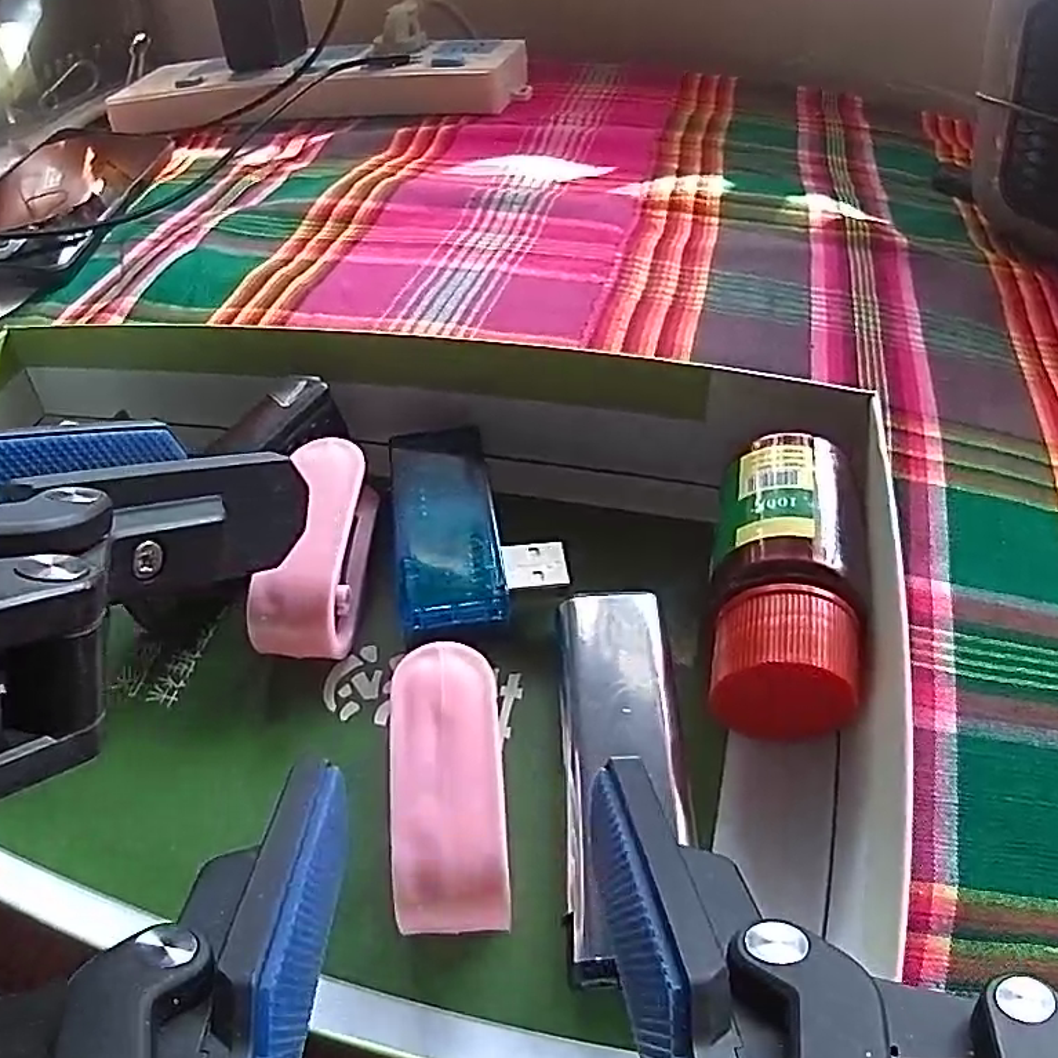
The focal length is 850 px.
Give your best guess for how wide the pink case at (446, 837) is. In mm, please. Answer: 18 millimetres
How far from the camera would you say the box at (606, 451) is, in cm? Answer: 19.4 centimetres
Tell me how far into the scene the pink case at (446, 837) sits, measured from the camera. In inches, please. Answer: 4.9 inches
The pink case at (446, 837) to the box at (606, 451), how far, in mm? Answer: 104 millimetres
